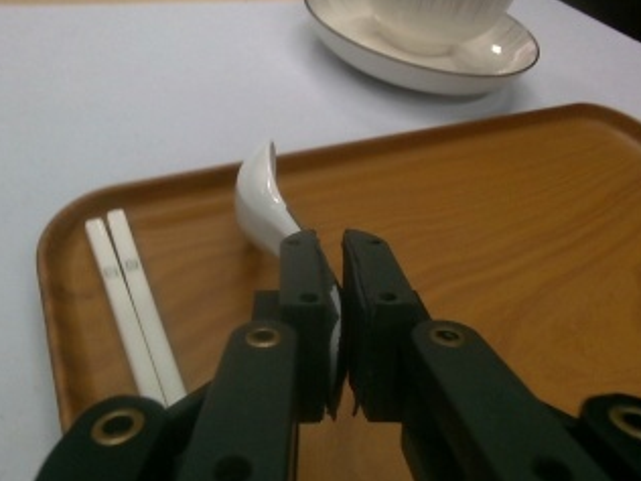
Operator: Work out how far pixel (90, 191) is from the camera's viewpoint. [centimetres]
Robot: About 19.4 cm
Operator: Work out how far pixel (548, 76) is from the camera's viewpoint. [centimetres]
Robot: About 38.5 cm
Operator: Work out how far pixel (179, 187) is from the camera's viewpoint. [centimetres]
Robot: About 19.2 cm
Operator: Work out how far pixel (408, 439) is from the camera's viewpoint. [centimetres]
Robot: About 7.6 cm
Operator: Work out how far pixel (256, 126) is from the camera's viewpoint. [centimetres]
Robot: About 25.5 cm
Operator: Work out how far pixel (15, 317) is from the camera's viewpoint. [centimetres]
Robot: About 14.6 cm
